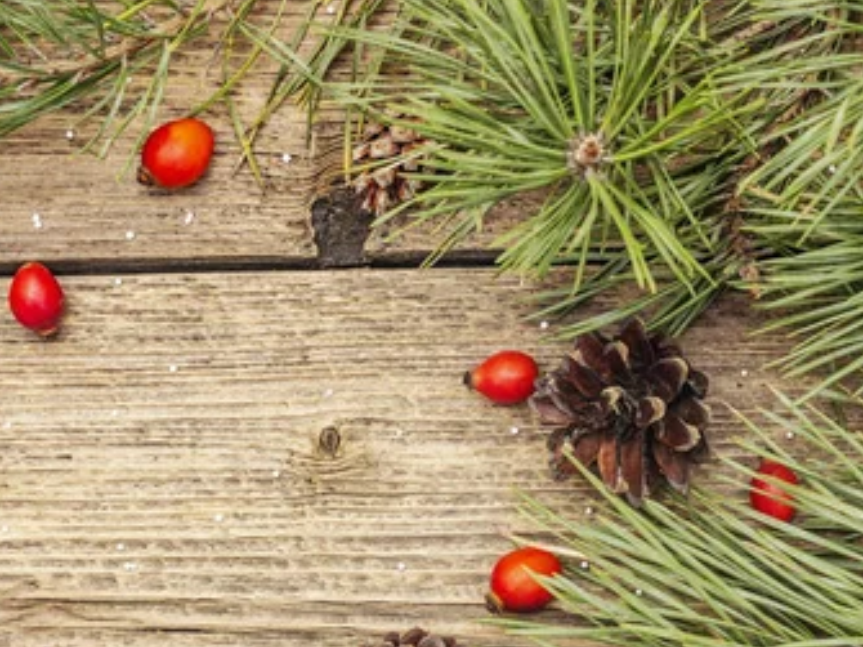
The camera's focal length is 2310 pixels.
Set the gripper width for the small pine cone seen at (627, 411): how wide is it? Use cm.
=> 4.2 centimetres
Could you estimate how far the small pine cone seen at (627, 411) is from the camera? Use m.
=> 0.581 metres
